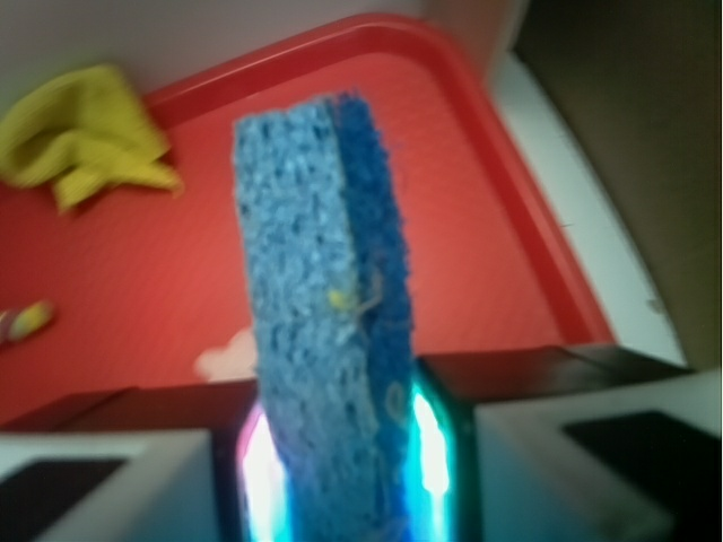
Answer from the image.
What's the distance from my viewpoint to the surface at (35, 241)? 9.0 in
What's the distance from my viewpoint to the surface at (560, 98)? 8.2 in
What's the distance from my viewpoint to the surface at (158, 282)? 8.4 in
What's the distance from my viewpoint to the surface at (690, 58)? 5.1 in
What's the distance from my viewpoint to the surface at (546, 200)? 7.2 in
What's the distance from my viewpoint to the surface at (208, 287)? 8.3 in
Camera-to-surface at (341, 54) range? 9.0 in
